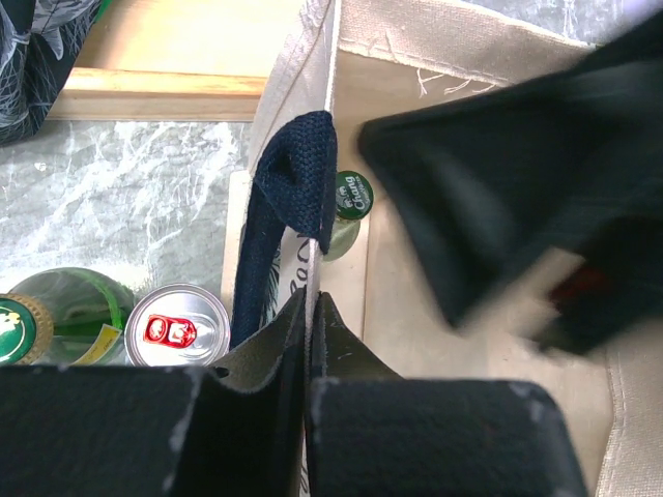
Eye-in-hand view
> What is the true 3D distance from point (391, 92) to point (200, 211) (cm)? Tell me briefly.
The distance separating point (391, 92) and point (200, 211) is roughly 22.3cm.
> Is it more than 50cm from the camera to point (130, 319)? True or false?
False.
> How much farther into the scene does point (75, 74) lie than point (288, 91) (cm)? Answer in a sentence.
The offset in depth of point (75, 74) relative to point (288, 91) is 11.6cm.
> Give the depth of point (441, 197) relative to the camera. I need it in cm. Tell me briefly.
Point (441, 197) lies at roughly 11.8cm from the camera.
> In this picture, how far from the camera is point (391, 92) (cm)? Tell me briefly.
The camera's distance to point (391, 92) comes out to 17.8cm.
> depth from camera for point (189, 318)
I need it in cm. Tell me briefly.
Point (189, 318) is at a depth of 21.1cm.
